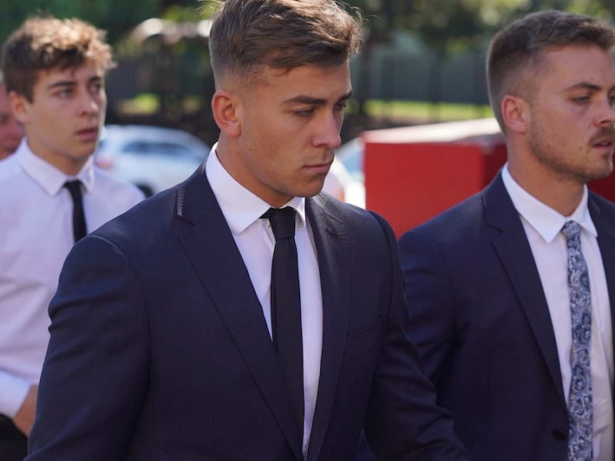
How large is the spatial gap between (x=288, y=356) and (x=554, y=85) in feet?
5.24

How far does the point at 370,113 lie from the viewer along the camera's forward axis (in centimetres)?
3712

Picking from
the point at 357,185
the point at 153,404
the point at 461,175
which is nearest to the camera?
the point at 153,404

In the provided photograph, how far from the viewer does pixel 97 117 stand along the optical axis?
427 cm

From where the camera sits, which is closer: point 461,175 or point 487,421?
point 487,421

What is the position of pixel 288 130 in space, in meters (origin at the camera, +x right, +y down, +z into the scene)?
(-0.04, -0.22, 2.49)

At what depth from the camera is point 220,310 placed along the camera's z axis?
2.42 meters

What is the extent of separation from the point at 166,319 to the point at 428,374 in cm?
121

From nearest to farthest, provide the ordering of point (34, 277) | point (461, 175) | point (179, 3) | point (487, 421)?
point (487, 421), point (34, 277), point (461, 175), point (179, 3)

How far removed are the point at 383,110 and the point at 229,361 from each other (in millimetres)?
37181

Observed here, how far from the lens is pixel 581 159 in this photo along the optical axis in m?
3.55

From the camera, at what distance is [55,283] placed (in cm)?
402

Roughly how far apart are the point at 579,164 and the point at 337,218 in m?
1.13

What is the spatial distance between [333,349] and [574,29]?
66.2 inches

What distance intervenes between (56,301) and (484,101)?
39.2 metres

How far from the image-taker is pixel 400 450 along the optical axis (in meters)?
2.85

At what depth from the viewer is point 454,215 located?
3588 millimetres

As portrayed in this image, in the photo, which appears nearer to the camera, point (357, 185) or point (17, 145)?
point (17, 145)

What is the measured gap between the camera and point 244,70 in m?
2.51

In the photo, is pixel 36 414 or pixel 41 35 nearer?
pixel 36 414

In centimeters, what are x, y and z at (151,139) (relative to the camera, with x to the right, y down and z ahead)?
(-273, -160, 1986)

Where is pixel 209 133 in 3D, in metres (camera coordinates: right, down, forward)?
(-2.58, -2.55, 29.97)

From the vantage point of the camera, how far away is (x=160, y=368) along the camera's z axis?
2.40 m
